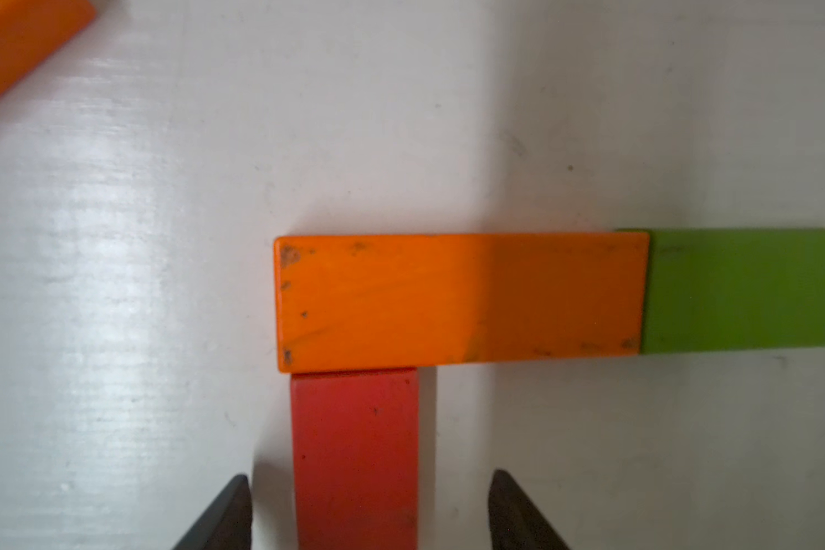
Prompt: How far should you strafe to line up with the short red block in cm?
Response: 0.2 cm to the left

